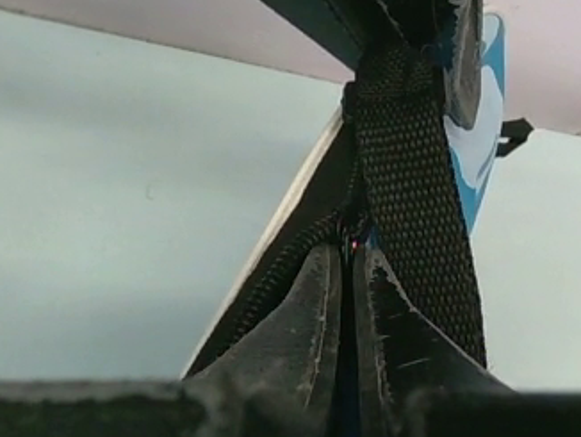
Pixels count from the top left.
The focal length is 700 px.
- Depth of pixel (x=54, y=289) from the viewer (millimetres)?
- 340 millimetres
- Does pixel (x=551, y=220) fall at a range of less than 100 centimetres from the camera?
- yes
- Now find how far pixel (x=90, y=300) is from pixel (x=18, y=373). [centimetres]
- 4.8 centimetres
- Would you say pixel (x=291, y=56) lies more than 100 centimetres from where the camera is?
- no
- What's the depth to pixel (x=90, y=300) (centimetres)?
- 34.5 centimetres
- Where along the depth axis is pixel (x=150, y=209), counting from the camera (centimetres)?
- 39.3 centimetres
